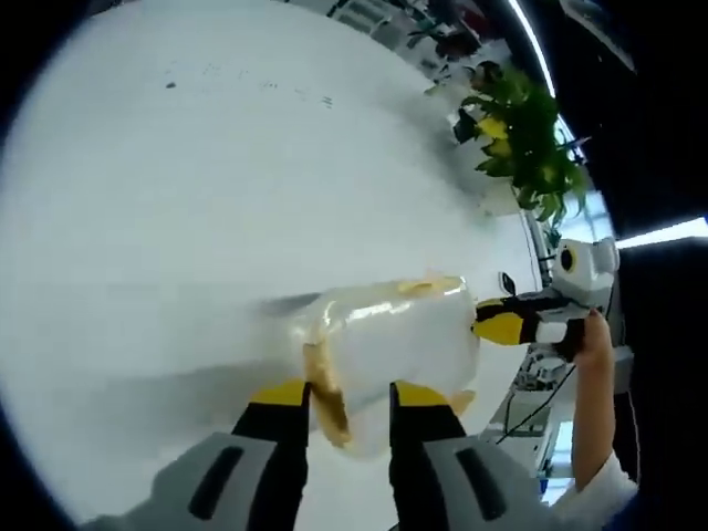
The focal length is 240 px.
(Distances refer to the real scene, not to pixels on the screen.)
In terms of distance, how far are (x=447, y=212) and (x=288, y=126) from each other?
29.7 centimetres

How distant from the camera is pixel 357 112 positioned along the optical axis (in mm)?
291

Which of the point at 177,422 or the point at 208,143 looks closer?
the point at 177,422

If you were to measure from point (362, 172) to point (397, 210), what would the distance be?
0.218 feet

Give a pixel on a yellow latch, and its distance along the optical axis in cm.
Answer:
[329, 407], 10.3 cm

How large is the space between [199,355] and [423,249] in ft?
0.916

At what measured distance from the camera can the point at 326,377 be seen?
0.331ft

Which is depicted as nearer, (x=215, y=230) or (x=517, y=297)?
(x=215, y=230)

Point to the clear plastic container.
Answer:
(393, 332)

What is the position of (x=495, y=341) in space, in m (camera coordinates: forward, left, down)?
(0.178, -0.133, 0.061)

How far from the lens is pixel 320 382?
10.2 centimetres

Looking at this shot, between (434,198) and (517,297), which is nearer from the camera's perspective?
(517,297)

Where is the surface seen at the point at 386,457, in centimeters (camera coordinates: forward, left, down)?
(19.2, -3.9, 19.6)

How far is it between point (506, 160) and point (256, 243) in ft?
1.470

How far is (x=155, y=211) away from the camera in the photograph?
0.401 ft

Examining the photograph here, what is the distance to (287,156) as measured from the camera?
0.663 ft

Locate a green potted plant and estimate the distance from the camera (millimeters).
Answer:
[514,133], 285 millimeters

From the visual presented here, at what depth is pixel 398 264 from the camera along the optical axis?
26.3cm

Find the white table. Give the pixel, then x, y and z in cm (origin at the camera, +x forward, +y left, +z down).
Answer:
(221, 166), at (16.0, 10.8, -9.1)

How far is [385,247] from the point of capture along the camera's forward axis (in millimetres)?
256

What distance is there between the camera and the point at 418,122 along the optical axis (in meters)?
0.422
